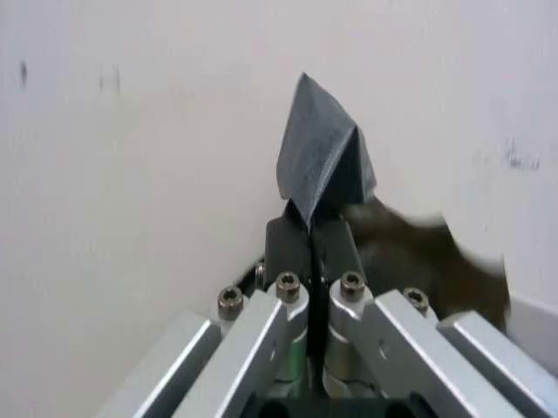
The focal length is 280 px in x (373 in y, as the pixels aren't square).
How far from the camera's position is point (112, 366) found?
1.281 feet

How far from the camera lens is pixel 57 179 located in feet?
1.160

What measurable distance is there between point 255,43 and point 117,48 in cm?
19.2

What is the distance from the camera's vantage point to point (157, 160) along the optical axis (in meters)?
0.395

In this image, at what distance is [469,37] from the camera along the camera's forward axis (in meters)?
0.590

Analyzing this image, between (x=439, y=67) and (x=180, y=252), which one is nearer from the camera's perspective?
(x=180, y=252)

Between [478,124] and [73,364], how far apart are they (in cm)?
81.2

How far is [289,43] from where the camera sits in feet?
1.490

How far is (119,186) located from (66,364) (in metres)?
0.190

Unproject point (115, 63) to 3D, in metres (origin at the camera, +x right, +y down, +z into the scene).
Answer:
(-0.215, -0.148, 0.368)

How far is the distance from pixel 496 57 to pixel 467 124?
0.140m

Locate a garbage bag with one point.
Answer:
[325,161]

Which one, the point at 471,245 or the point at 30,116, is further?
the point at 471,245

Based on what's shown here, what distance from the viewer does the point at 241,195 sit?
0.442 meters

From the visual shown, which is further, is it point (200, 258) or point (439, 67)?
point (439, 67)

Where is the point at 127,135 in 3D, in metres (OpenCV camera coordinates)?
(-0.204, -0.078, 0.380)

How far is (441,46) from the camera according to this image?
22.27 inches

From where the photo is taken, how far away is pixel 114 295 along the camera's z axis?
1.266 ft
